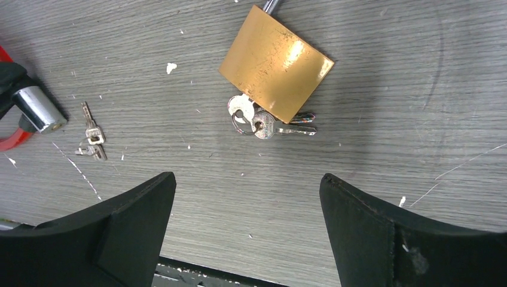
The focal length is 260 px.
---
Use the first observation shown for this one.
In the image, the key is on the left.
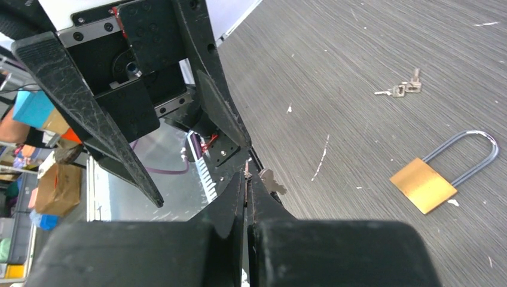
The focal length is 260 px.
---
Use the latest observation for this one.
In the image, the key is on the right.
